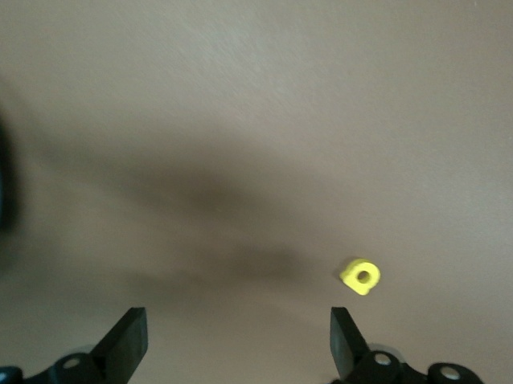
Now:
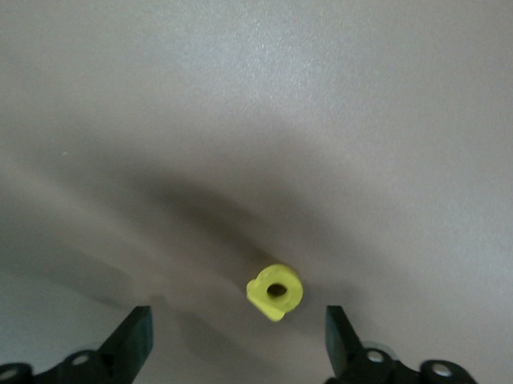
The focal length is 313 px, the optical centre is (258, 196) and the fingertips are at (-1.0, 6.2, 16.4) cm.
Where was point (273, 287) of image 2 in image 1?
[359, 274]
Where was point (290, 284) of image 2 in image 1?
[371, 271]
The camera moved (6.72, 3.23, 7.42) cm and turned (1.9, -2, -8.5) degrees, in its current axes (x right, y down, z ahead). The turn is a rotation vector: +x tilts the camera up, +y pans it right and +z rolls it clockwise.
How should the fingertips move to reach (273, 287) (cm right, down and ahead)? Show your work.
In image 1: (359, 274)
Lens distortion: small
Without the rotation = (359, 274) rotated by (-1.9, 2, 8.5) degrees = (358, 301)
Parallax in x = 358 - 273 = 85 px
Pixels from centre = 358 - 258 = 100 px
Depth = (focal length * move right - pixels from centre * move ahead) / parallax = (313 * 6.72 - 100 * 7.42) / 85 = (2103.36 - 742) / 85 = 1361.36 / 85 = 16.0 cm
Right of the camera = (x - centre x) * depth / focal length = (273 - 258) * 16.0 / 313 = 0.8 cm
Down from the camera = (y - centre y) * depth / focal length = (287 - 196) * 16.0 / 313 = 4.7 cm
From the fingertips = (right, down, depth) - fingertips = (0.8, 4.7, 16.0) - (-1.0, 6.2, 16.4) = (1.8, -1.5, -0.4) cm
Between the fingers? maybe
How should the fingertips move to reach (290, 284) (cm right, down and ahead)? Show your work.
In image 1: (371, 271)
Lens distortion: small
Without the rotation = (371, 271) rotated by (-1.9, 2, 8.5) degrees = (371, 300)
Parallax in x = 371 - 290 = 81 px
Pixels from centre = 371 - 258 = 113 px
Depth = (focal length * move right - pixels from centre * move ahead) / parallax = (313 * 6.72 - 113 * 7.42) / 81 = (2103.36 - 838.46) / 81 = 1264.9 / 81 = 15.6 cm
Right of the camera = (x - centre x) * depth / focal length = (290 - 258) * 15.6 / 313 = 1.6 cm
Down from the camera = (y - centre y) * depth / focal length = (284 - 196) * 15.6 / 313 = 4.4 cm
From the fingertips = (right, down, depth) - fingertips = (1.6, 4.4, 15.6) - (-1.0, 6.2, 16.4) = (2.6, -1.8, -0.8) cm
Between the fingers? no
